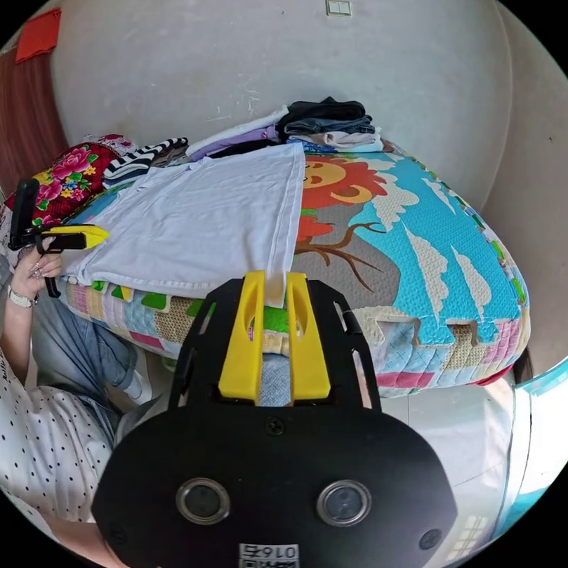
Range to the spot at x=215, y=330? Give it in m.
That's 0.078 meters.
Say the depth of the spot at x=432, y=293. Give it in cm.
Depth: 19.8 centimeters.
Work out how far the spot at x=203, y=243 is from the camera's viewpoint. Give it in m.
0.296 meters or so.
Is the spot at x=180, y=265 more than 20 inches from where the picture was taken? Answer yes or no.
no
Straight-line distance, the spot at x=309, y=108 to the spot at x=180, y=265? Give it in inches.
Estimated: 28.2 inches.
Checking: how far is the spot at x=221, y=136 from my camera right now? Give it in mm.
657 millimeters, roughly.
